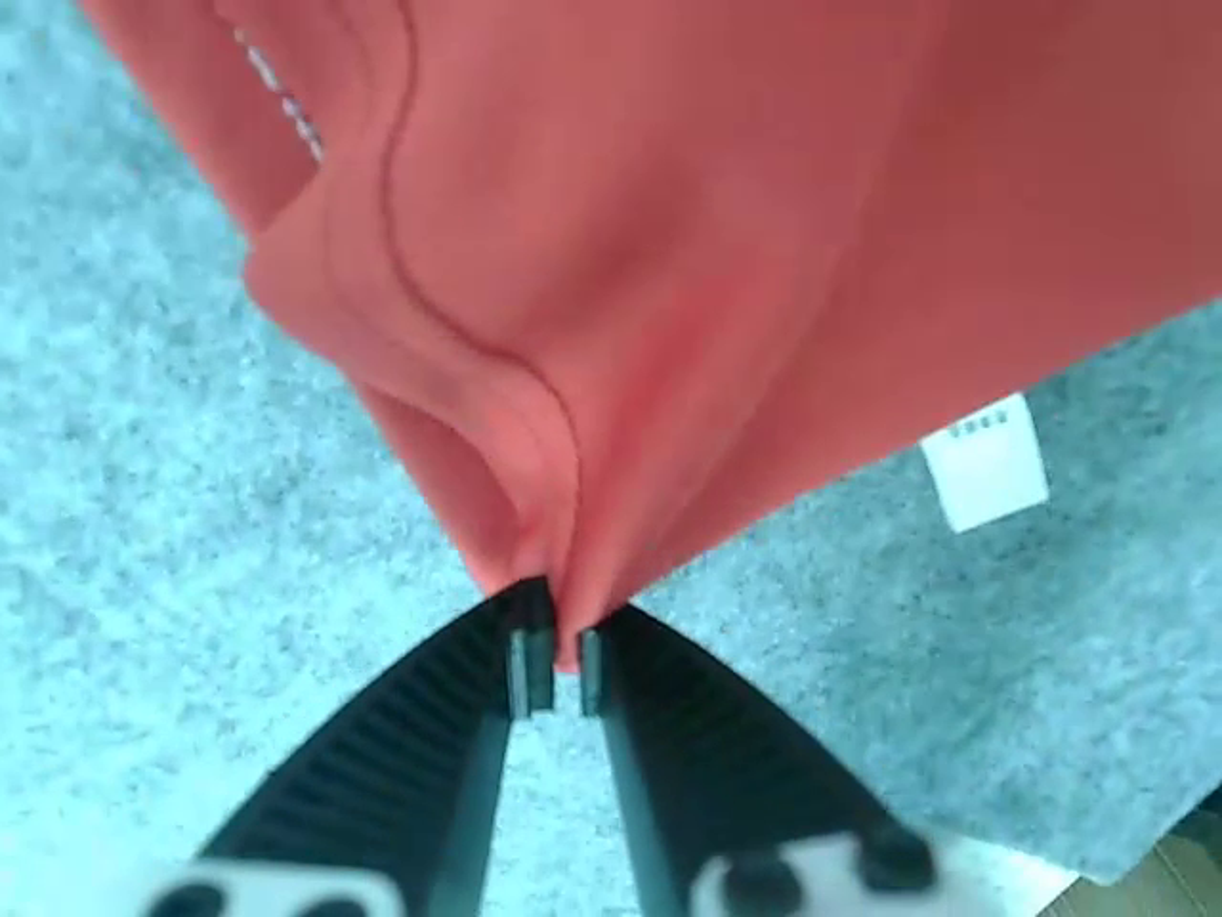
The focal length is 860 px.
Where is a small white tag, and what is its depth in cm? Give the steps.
Location: (986, 467)
Opposite edges: (933, 483), (1037, 445)
Size in pixels = √((1037 - 933)² + (483 - 445)²) = 111 px
True size ≈ 1.9 cm
Depth = focal length · true size / size in pixels = 860 · 1.9 / 111 = 14.7 cm
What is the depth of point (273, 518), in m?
0.130
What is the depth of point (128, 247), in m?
0.102
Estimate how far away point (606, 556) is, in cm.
12.5
